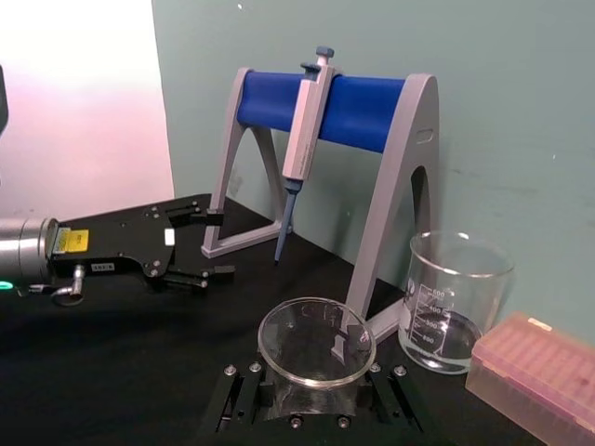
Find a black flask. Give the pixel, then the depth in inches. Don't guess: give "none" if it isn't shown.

none

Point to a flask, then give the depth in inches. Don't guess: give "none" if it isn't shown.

(316, 338), 6.8 inches

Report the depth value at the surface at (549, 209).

13.3 inches

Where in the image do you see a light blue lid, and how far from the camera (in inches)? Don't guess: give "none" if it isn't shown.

none

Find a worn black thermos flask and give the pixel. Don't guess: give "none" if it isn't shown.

none

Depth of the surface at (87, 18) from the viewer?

33.0 inches

